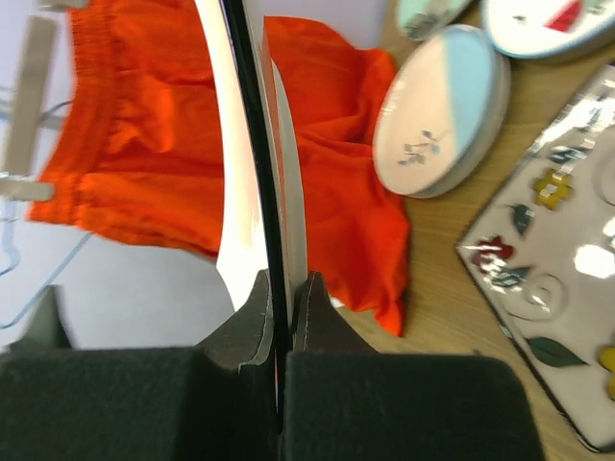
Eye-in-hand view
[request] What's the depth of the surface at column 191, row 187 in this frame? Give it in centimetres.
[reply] 46.5 cm.
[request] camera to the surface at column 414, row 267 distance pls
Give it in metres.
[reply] 0.485 m.
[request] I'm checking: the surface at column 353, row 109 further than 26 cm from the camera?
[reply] Yes.
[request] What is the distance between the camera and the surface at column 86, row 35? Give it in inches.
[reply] 17.5 in.
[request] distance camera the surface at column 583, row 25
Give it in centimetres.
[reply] 30.9 cm.
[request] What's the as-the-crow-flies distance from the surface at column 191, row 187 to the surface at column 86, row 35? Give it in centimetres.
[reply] 21.8 cm.
